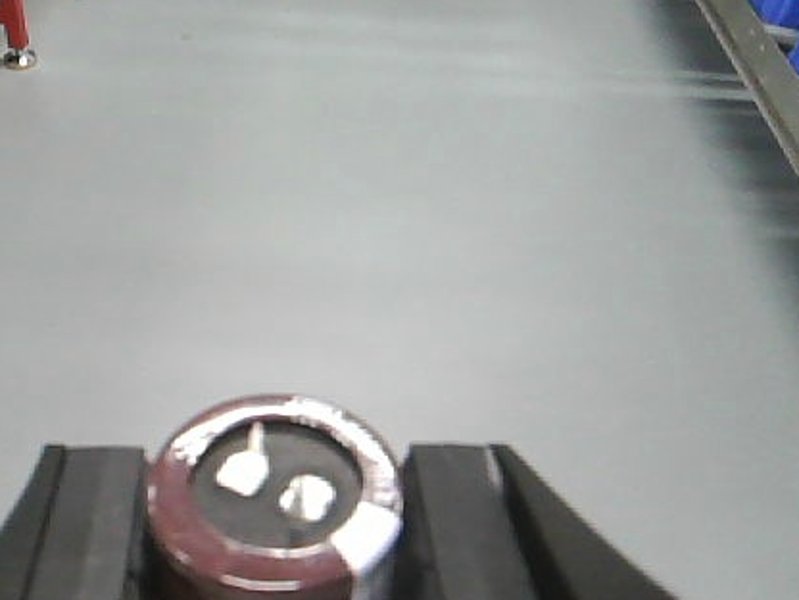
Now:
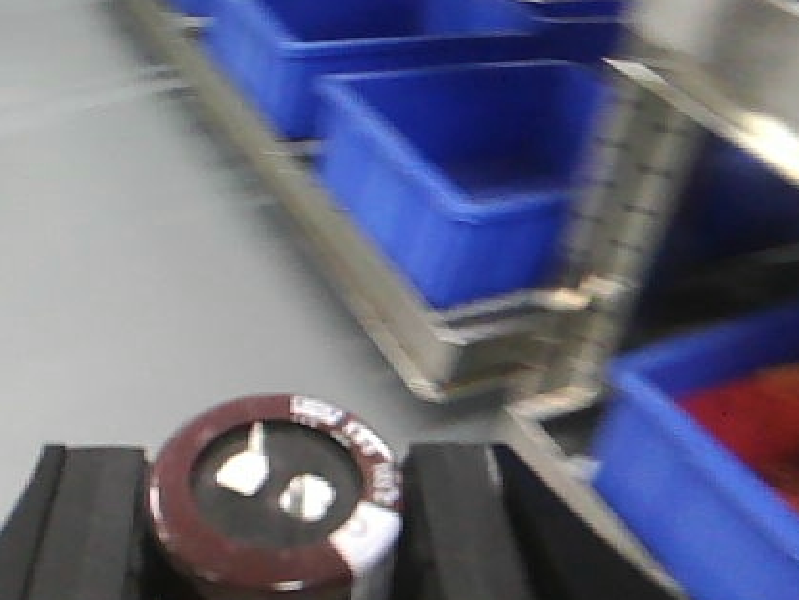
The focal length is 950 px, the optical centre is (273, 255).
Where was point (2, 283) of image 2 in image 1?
[133, 194]
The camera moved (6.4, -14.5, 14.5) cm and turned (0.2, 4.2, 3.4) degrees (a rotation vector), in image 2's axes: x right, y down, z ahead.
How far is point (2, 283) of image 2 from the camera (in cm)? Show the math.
In image 1: (133, 194)
Lens distortion: small
Without the rotation = (133, 194) rotated by (-0.2, -4.2, -3.4) degrees = (58, 207)
Shift in y = 207 − 283 = -76 px
Pixels from centre = 207 − 255 = -48 px
Depth = (focal length × move down − pixels from centre × move ahead) ÷ shift = (950 × (-14.5) − (-48) × 14.5) ÷ (-76) = (-13775 − (-696)) ÷ (-76) = -13079 ÷ (-76) = 172.1 cm
